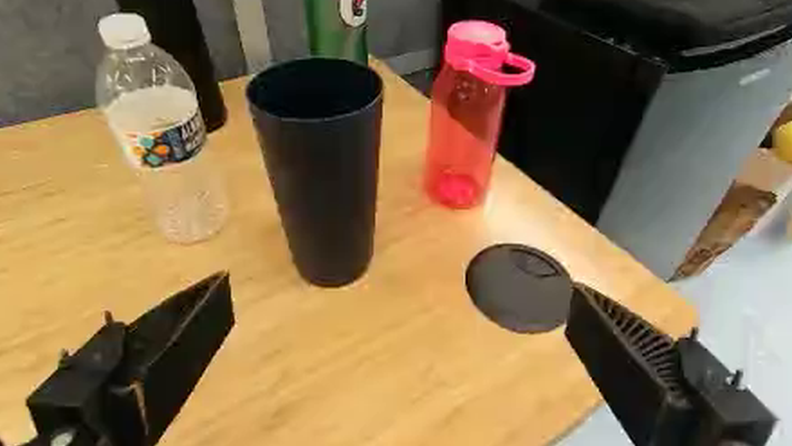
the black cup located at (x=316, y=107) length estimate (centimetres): 17.7
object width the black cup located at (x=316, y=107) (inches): 2.9
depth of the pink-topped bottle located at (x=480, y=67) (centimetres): 33.6
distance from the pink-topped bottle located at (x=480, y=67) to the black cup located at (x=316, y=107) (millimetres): 131
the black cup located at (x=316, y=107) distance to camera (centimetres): 32.7
